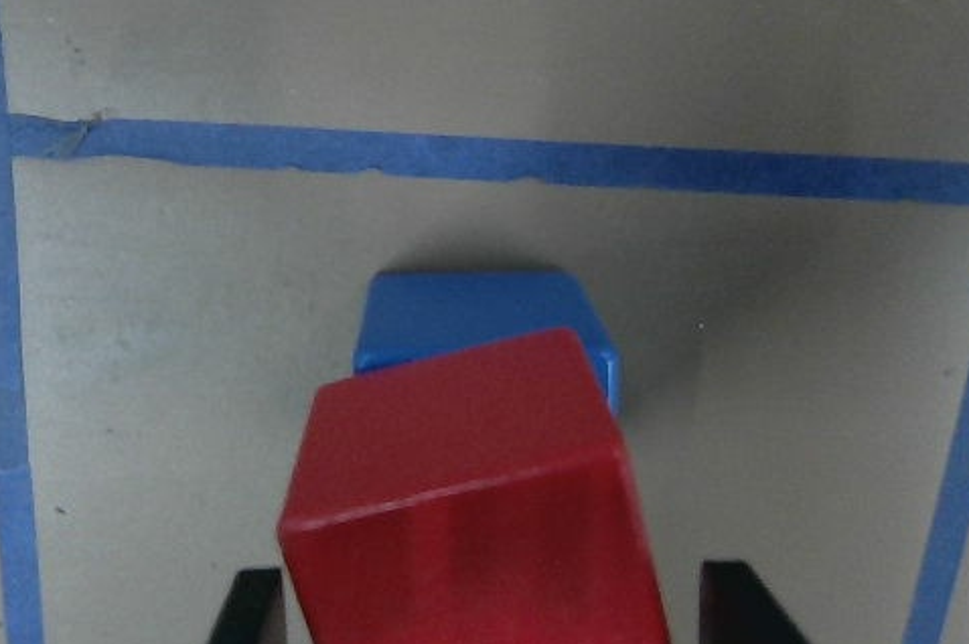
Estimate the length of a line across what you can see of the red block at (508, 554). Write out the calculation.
True size ≈ 4.8 cm
Endpoints: (301, 603), (640, 524)
Size in pixels = √((640 - 301)² + (603 - 524)²) = 348 px
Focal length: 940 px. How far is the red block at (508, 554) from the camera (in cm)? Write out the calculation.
Depth = focal length × true size / size in pixels = 940 × 4.8 / 348 = 13.0 cm
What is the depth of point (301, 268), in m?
0.22
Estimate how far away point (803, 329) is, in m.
0.22
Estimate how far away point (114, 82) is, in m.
0.21
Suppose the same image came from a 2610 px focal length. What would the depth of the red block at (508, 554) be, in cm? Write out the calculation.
Depth = focal length × true size / size in pixels = 2610 × 4.8 / 348 = 36.0 cm
